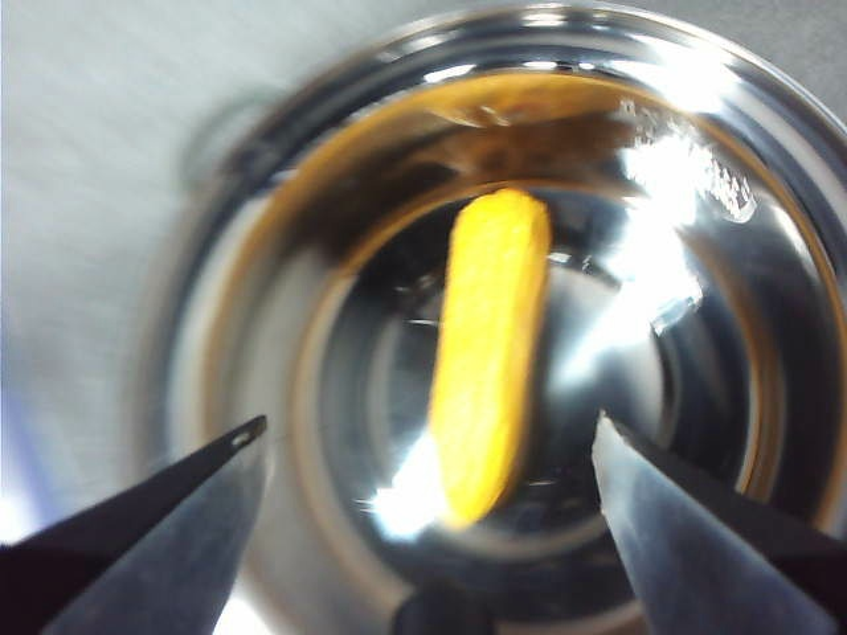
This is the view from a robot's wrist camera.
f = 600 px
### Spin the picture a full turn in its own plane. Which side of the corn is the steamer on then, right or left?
right

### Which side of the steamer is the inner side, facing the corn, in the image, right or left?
left

